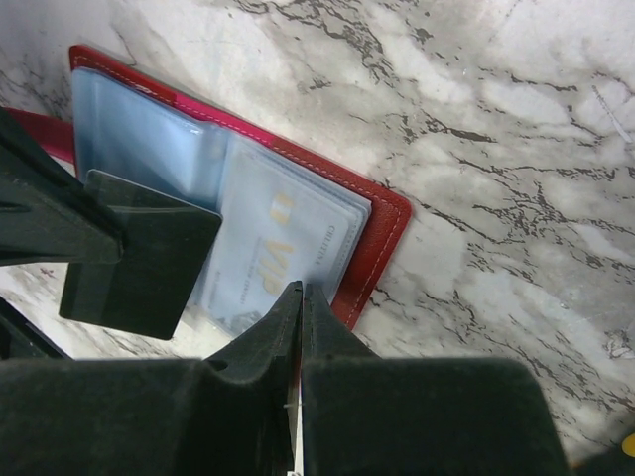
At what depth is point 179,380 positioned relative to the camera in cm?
3.2

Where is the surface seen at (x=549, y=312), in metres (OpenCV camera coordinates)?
(0.077, 0.024, 0.130)

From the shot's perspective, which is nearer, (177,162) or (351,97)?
(351,97)

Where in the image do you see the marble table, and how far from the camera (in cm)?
(516, 149), 11.4 cm

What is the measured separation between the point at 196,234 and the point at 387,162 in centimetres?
8.8

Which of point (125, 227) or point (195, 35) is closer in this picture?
point (195, 35)

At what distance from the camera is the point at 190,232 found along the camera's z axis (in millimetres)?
168

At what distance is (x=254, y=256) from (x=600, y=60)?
5.09 inches

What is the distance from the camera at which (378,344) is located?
0.167m

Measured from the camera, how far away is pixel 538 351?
13.8cm

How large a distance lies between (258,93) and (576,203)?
111mm

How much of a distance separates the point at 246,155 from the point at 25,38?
0.128 metres

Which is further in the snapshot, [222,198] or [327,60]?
[222,198]

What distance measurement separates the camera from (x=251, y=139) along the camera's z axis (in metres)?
0.148

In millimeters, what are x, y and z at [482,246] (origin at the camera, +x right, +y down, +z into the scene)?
(55, 2, 131)

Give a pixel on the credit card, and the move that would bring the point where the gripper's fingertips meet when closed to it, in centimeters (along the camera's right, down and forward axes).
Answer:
[274, 260], offset (-1.3, -1.2, 0.9)

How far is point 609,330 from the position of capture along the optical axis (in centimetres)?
12.5

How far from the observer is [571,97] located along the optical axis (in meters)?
0.104

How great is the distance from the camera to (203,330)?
0.215 meters
